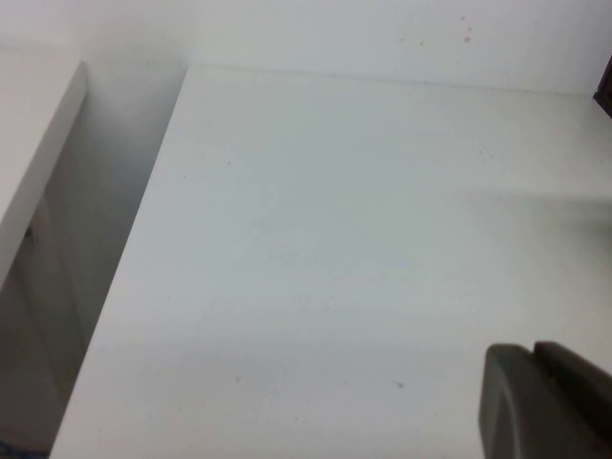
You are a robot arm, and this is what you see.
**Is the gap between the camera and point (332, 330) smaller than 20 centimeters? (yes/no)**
No.

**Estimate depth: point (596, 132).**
55.3 centimeters.

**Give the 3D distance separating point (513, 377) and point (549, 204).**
39.2 centimeters.

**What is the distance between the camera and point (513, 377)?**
9.4 centimeters.

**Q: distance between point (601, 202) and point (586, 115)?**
16.0 centimeters.

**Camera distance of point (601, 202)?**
45.8 centimeters.

